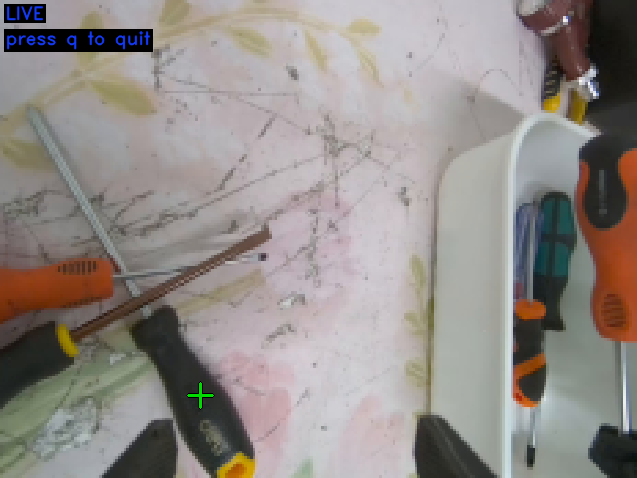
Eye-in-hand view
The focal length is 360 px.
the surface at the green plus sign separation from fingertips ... 3.3 inches
